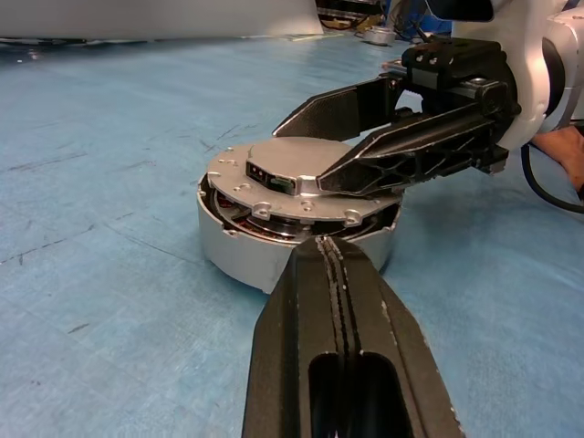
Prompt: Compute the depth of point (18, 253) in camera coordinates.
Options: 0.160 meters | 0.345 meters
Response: 0.160 meters

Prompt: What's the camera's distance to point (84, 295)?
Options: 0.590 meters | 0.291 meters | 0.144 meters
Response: 0.144 meters

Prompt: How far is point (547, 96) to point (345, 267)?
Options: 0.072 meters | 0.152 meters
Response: 0.152 meters

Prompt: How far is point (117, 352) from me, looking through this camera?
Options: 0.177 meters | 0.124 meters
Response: 0.124 meters

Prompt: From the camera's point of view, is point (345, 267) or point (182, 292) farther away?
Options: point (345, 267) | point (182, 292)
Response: point (182, 292)

